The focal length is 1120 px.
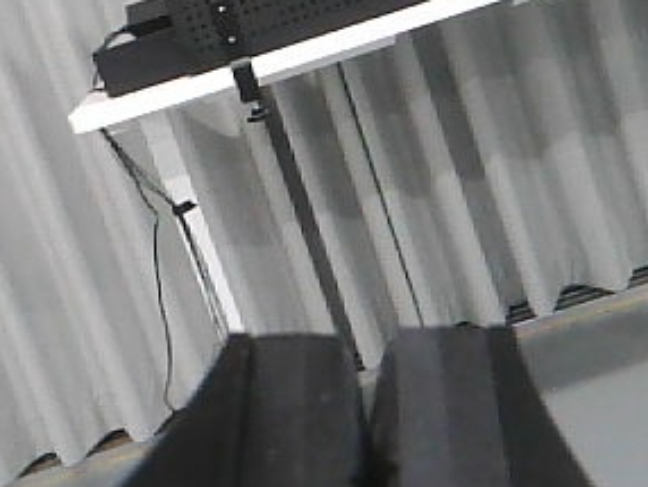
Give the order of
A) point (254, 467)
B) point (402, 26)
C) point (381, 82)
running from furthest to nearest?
point (381, 82) → point (402, 26) → point (254, 467)

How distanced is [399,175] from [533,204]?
0.297 m

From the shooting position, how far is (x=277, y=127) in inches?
89.11

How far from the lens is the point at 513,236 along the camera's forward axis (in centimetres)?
233.7

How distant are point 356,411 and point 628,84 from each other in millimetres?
2259

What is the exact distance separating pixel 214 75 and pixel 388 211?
2.713 feet

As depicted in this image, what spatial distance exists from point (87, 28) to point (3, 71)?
18.5 centimetres

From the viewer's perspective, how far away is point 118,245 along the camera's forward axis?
2.386 m

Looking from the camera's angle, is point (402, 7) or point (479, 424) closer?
point (479, 424)

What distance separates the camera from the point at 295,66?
5.099 ft

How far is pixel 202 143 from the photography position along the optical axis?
2.301 meters

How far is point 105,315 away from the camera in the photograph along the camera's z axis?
239.7 cm

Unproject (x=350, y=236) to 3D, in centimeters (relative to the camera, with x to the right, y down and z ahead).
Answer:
(5.6, -1.5, 235.1)

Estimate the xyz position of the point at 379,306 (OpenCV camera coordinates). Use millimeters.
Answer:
(120, 134, 2412)

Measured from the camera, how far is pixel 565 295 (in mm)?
2425

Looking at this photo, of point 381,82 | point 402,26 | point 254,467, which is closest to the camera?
point 254,467

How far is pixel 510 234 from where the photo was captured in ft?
7.666

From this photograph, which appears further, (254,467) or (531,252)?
(531,252)

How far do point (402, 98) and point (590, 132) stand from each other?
404 mm

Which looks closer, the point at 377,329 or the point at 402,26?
the point at 402,26

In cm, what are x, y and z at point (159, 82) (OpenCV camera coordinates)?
(-23.6, -23.2, 160.3)

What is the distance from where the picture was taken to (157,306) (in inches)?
95.39

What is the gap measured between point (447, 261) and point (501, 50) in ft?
1.529
